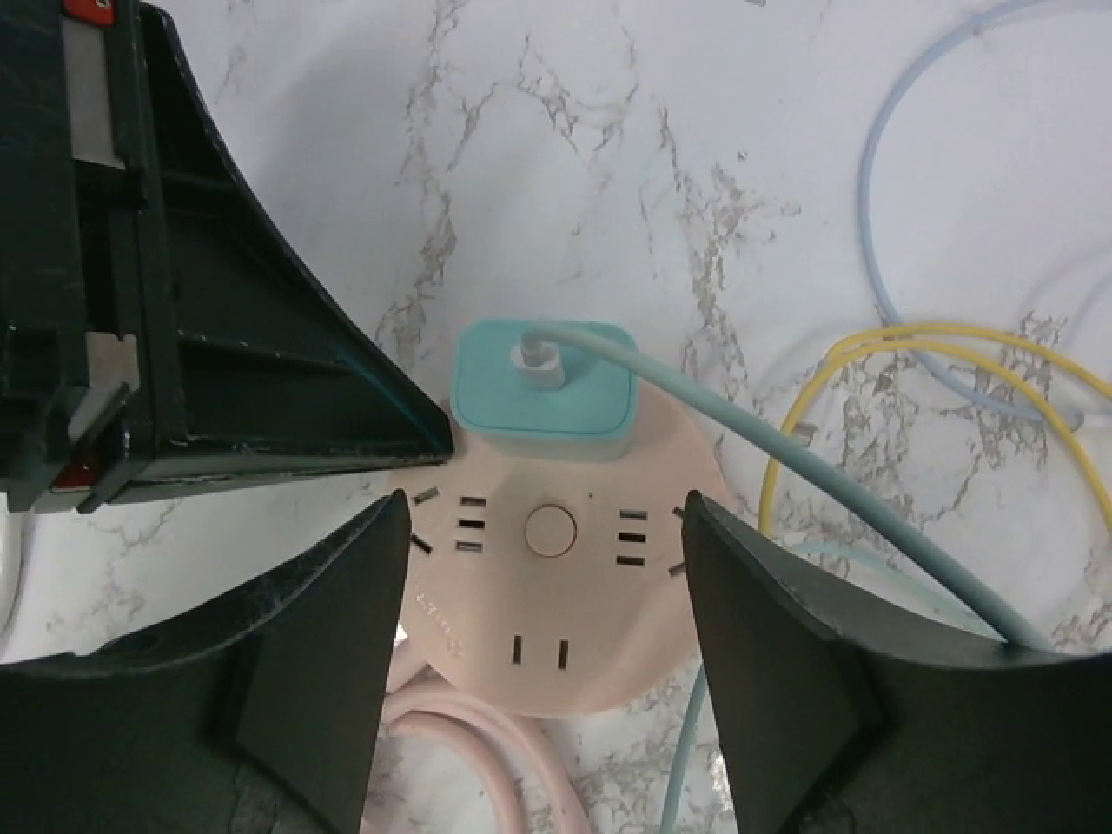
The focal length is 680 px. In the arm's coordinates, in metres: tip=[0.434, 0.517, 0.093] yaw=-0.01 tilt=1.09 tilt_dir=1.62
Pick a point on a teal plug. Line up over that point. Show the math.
Teal plug: at (577, 421)
Spot straight below the gripper: (560, 525)
Gap right in the picture ≈ 0.008 m
Gap up in the picture ≈ 0.020 m
Picture right, in the arm's axes = (cos(yaw), sin(yaw)) = (cos(-0.01), sin(-0.01)) = (1.000, -0.010)
Picture up, in the arm's axes = (-sin(yaw), cos(yaw)) = (0.010, 1.000)
Move = gap right * picture right + gap up * picture up = 0.008 * (1.000, -0.010) + 0.020 * (0.010, 1.000) = (0.008, 0.020) m
New position = tip + move = (0.434, 0.517) + (0.008, 0.020) = (0.442, 0.537) m
Length of the move = sqrt(0.008^2 + 0.020^2) = 0.022 m
Lined up before the move (within 0.02 m)? 0.022 >= 0.02, so no
